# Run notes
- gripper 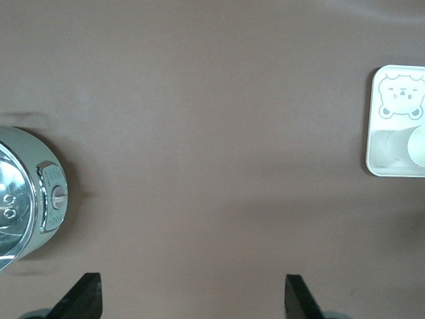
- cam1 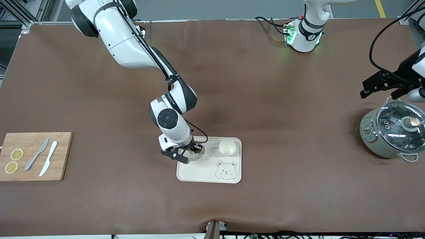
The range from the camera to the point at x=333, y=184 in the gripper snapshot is 642 mm.
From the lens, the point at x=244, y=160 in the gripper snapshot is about 630 mm away.
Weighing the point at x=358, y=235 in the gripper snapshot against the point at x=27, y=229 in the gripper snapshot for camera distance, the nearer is the point at x=27, y=229 in the gripper snapshot.
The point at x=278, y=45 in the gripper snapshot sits 620 mm from the camera.
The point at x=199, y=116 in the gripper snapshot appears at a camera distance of 620 mm.
